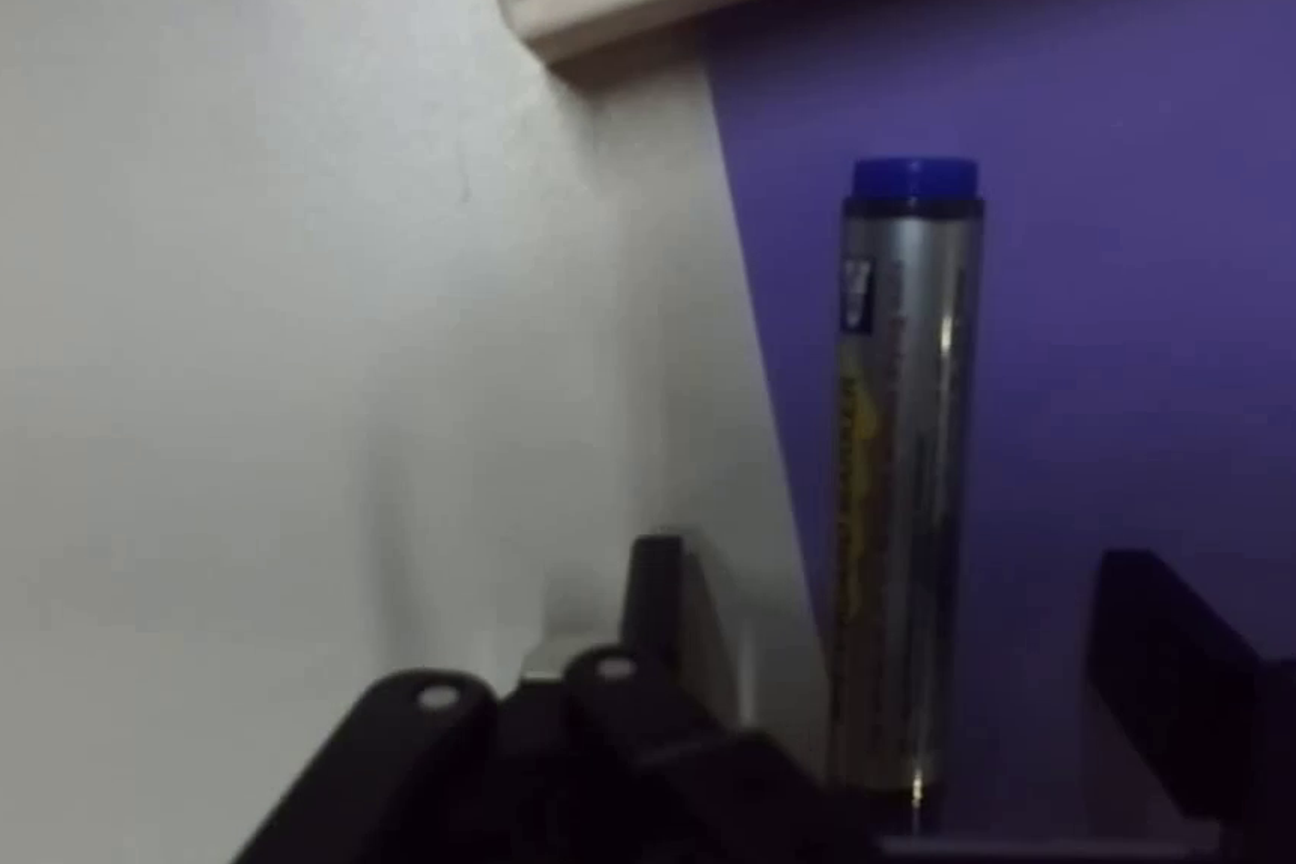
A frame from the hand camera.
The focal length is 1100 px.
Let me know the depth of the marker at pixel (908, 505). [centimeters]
15.0
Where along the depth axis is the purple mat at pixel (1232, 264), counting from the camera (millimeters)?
163
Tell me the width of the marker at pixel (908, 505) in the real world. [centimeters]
1.7
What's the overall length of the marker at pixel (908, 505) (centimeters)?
8.9
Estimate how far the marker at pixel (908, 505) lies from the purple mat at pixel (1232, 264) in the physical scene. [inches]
2.5
